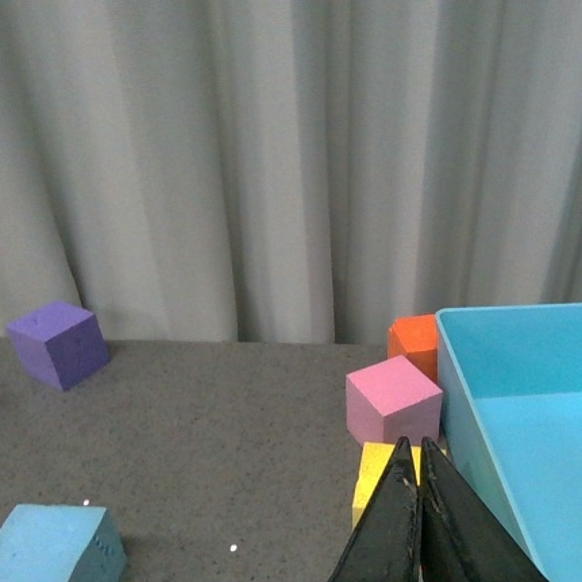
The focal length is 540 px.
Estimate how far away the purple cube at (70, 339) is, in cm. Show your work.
Physical span ≈ 8.7 cm
Edges: (22, 364), (98, 326)
Span in pixels = √((98 − 22)² + (364 − 326)²) = 85 px
Distance = focal length × physical span / span in pixels = 540 × 8.7 / 85 = 55.3 cm
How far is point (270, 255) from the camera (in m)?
0.58
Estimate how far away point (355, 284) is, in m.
0.63
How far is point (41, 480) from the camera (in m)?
0.44
